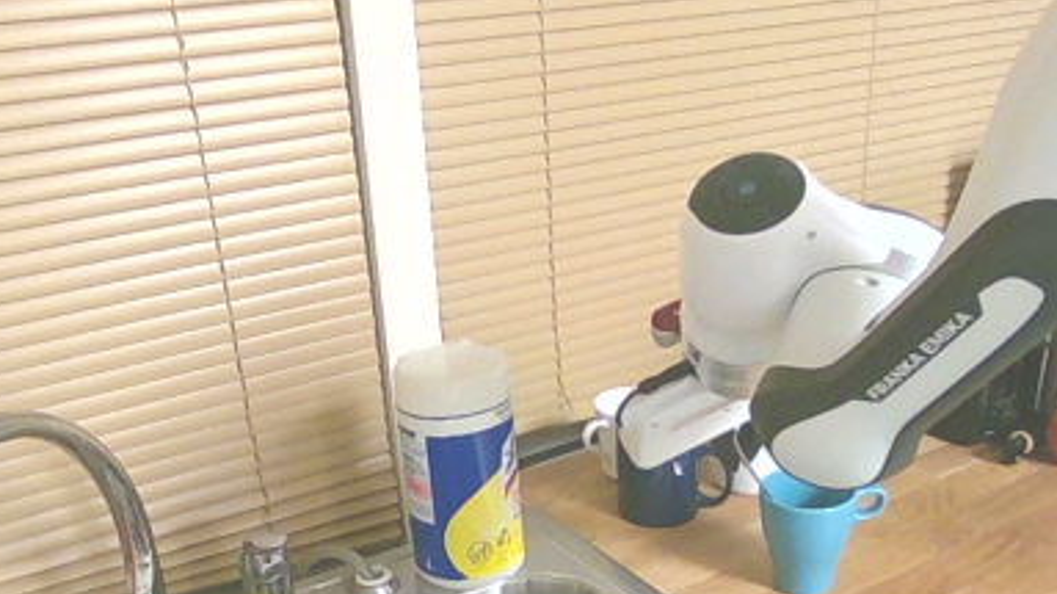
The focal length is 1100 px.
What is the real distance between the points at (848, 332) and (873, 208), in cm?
9.8
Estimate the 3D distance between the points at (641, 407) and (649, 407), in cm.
0.6
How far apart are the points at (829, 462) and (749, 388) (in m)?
0.145
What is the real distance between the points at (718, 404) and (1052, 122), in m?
0.378
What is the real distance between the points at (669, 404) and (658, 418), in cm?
1.3
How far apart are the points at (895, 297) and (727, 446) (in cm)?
27.6
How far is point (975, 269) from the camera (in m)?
0.512
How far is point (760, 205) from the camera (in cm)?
65.4
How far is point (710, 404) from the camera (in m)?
0.826
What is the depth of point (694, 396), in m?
0.805
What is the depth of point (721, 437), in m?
0.887
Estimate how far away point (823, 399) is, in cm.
61.7
